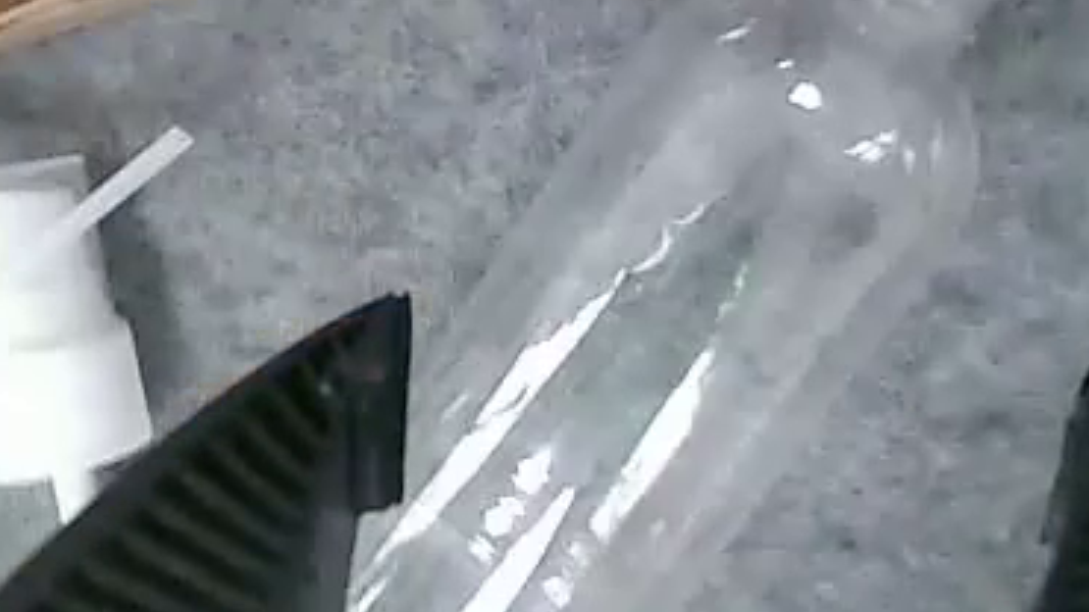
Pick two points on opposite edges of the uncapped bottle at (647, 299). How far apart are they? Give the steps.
Real size ~ 4.8 cm
Edges: (525, 215), (818, 417)
Size in the image = sqrt((818 - 525)**2 + (417 - 215)**2) = 356 px
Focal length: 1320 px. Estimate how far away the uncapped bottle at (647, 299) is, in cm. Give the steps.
Distance = focal length * real size / size in the image = 1320 * 4.8 / 356 = 17.8 cm
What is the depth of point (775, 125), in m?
0.173
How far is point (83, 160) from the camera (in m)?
0.192
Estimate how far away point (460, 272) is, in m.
0.185
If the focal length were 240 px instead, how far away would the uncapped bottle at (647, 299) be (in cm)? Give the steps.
Distance = focal length * real size / size in the image = 240 * 4.8 / 356 = 3.2 cm
